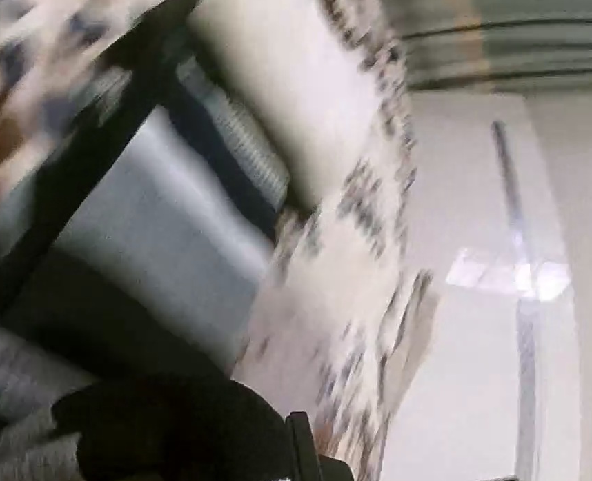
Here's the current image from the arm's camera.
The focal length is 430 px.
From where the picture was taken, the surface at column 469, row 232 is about 43.1 inches away.
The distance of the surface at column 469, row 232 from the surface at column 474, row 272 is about 5.2 inches.
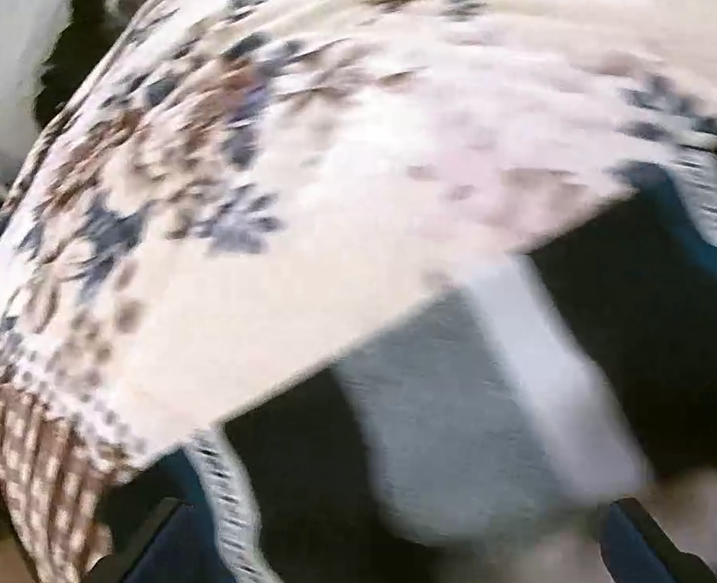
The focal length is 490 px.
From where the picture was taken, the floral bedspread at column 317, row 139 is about 12.1 inches away.
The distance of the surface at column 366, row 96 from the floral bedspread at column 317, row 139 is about 1.7 inches.
